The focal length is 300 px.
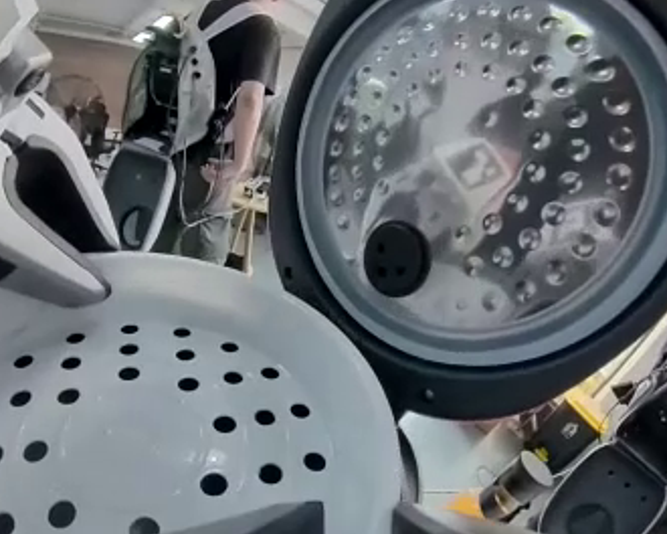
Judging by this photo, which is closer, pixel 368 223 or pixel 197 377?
pixel 197 377

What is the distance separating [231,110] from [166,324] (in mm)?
1054

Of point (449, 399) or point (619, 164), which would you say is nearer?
point (619, 164)

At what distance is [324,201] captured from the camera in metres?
0.219

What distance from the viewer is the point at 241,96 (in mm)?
1016

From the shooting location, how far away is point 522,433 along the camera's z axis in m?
1.757

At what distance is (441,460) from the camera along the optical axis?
4.391 feet

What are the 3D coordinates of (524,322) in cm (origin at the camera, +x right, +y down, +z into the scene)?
(9.0, 2.2, 12.6)

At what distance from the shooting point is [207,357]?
0.526 feet

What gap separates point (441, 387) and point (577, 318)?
76mm

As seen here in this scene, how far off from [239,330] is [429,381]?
113 millimetres

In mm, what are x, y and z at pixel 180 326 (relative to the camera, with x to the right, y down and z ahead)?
(-93, 32, 176)

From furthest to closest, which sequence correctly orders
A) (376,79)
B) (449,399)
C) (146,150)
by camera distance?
(146,150)
(376,79)
(449,399)

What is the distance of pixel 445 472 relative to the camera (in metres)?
1.265

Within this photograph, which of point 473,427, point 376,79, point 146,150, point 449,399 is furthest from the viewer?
point 473,427

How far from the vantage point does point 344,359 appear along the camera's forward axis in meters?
0.140

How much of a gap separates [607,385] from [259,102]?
2815 mm

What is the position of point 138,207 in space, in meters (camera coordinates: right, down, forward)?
(-0.689, -0.241, 1.044)

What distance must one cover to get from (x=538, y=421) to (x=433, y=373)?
2312 mm

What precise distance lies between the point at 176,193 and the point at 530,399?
3.922 ft

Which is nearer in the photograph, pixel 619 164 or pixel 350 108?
pixel 619 164

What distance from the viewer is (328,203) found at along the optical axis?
0.217 metres

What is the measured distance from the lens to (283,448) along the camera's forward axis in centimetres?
12.3
